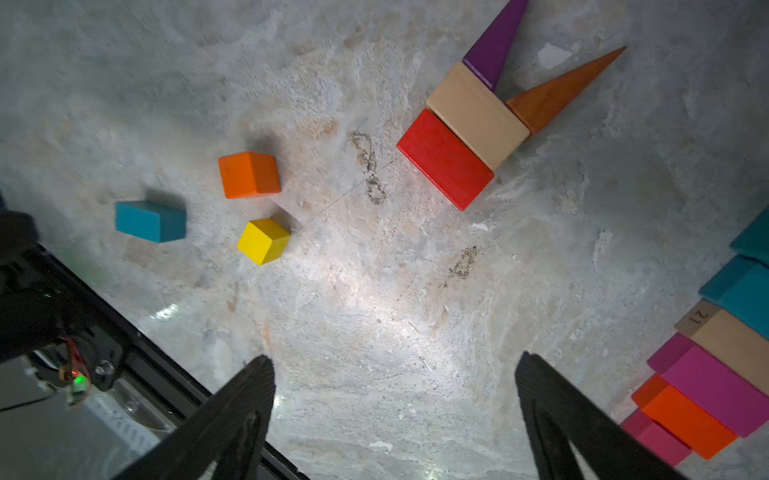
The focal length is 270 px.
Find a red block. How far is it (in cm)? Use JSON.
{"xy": [445, 160], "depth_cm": 16.7}
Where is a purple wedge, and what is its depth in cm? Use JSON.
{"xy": [493, 45], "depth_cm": 16.0}
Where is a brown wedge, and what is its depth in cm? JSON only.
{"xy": [558, 93], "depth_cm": 15.5}
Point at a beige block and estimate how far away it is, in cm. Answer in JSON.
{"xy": [477, 112], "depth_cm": 16.1}
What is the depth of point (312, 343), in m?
0.233
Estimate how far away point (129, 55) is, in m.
0.233
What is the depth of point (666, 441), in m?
0.182
